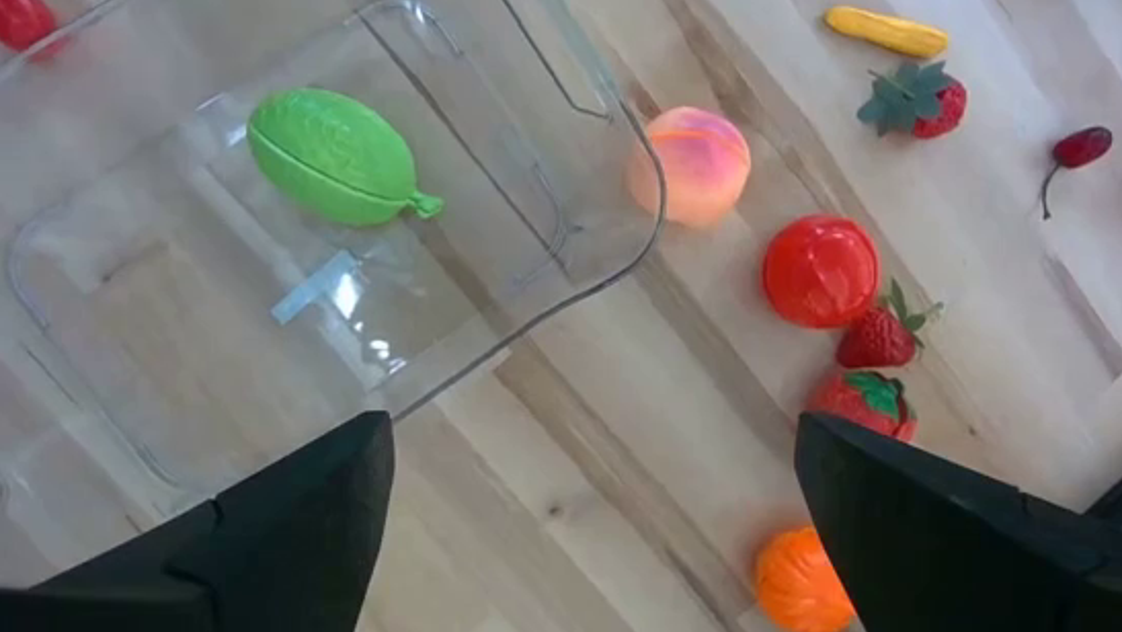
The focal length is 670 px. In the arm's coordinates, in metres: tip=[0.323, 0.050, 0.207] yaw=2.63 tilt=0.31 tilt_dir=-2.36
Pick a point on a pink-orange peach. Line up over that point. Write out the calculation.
Pink-orange peach: pixel (698, 142)
Going straight down, the gripper lands at: (531, 338)
Gap right in the image ≈ 0.070 m
Gap up in the image ≈ 0.086 m
Image right, in the arm's axes = (cos(yaw), sin(yaw)) = (cos(2.63), sin(2.63)) = (-0.872, 0.490)
Image up, in the arm's axes = (-sin(yaw), cos(yaw)) = (-0.490, -0.872)
Move = gap right × image right + gap up × image up = 0.070 × (-0.872, 0.490) + 0.086 × (-0.490, -0.872) = (-0.103, -0.041) m
Goal = tip + move = (0.323, 0.050) + (-0.103, -0.041) = (0.220, 0.009) m
Length of the move = √((-0.103)² + (-0.041)²) = 0.111 m
Lined up already (within 0.02 m)? 0.111 ≥ 0.02, so no
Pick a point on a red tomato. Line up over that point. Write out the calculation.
Red tomato: pixel (821, 263)
Going straight down, the gripper lands at: (531, 338)
Gap right in the image ≈ 0.130 m
Gap up in the image ≈ 0.035 m
Image right, in the arm's axes = (cos(yaw), sin(yaw)) = (cos(2.63), sin(2.63)) = (-0.872, 0.490)
Image up, in the arm's axes = (-sin(yaw), cos(yaw)) = (-0.490, -0.872)
Move = gap right × image right + gap up × image up = 0.130 × (-0.872, 0.490) + 0.035 × (-0.490, -0.872) = (-0.131, 0.033) m
Goal = tip + move = (0.323, 0.050) + (-0.131, 0.033) = (0.192, 0.083) m
Length of the move = √((-0.131)² + 0.033²) = 0.135 m
Lined up already (within 0.02 m)? 0.135 ≥ 0.02, so no
